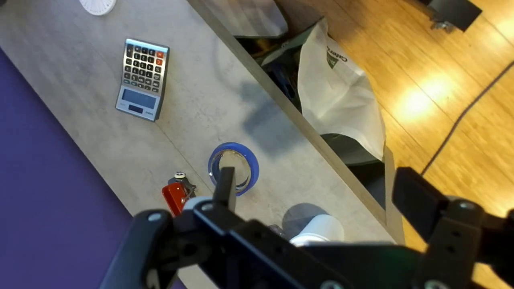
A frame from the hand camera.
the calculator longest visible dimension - 14 centimeters
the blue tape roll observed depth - 53 centimeters
